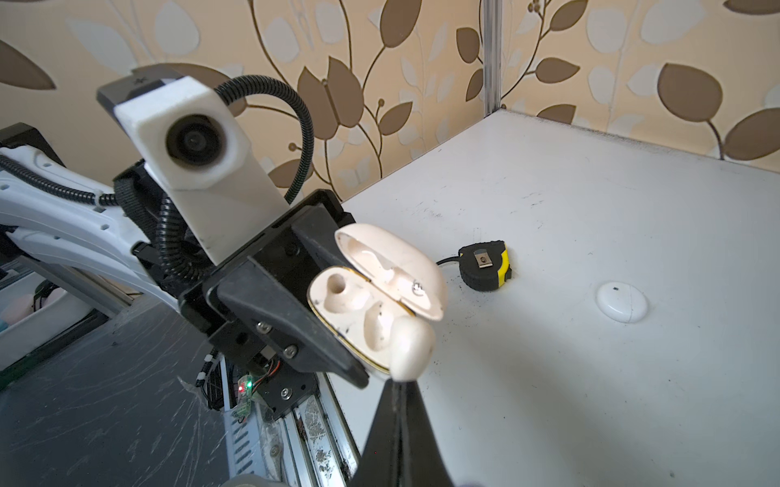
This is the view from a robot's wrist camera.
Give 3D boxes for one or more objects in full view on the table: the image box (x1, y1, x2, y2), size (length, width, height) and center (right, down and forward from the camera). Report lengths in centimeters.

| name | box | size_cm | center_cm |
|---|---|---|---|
| black yellow tape measure | [438, 241, 512, 291] | [9.3, 6.1, 3.4] | [12.7, 3.6, 40.1] |

